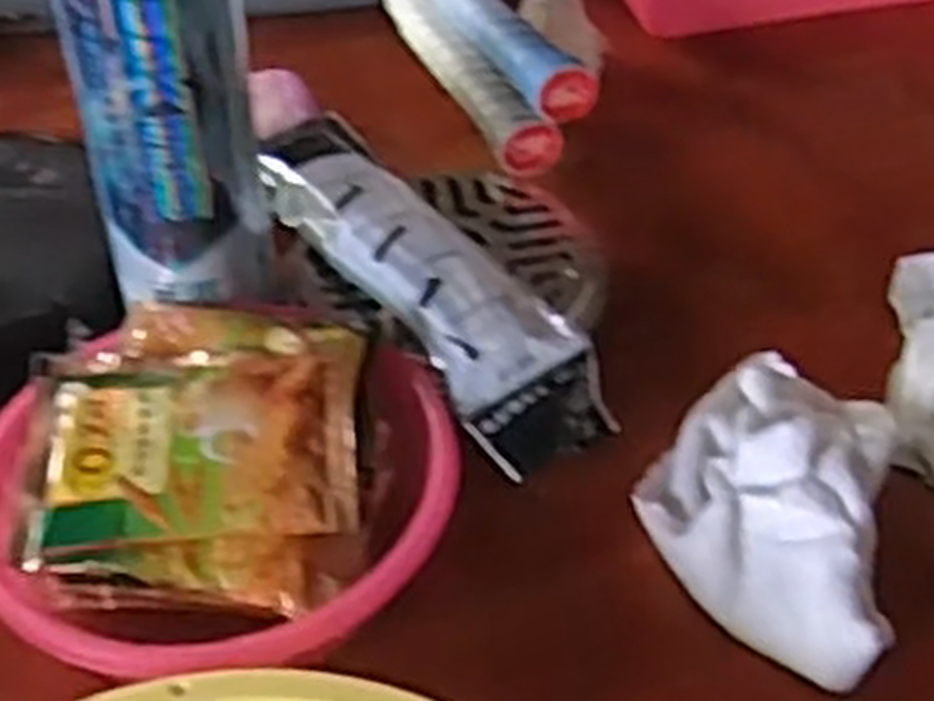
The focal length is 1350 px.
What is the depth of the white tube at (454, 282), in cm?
58.5
